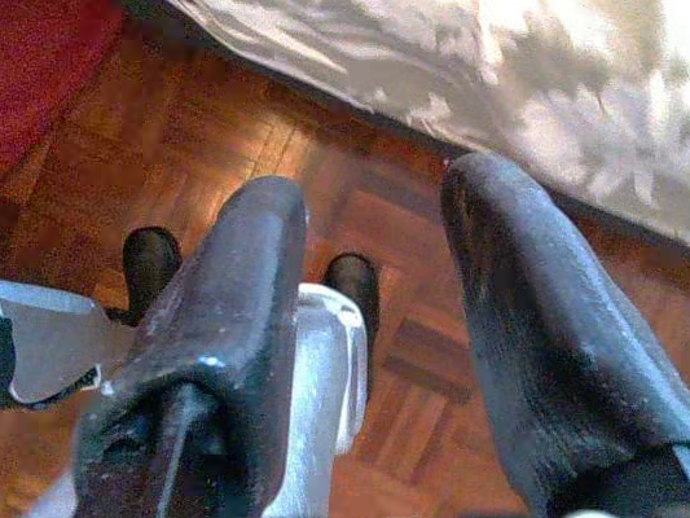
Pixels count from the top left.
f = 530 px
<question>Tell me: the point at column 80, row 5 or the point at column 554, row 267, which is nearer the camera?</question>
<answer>The point at column 554, row 267, I think.</answer>
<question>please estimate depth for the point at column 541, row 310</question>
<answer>Maybe 6.1 cm.</answer>
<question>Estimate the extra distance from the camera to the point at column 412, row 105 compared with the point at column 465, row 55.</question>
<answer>It's 10.9 cm farther away.</answer>
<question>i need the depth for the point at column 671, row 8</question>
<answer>About 22.4 cm from the camera.</answer>
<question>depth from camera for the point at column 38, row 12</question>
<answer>53.7 cm from the camera.</answer>
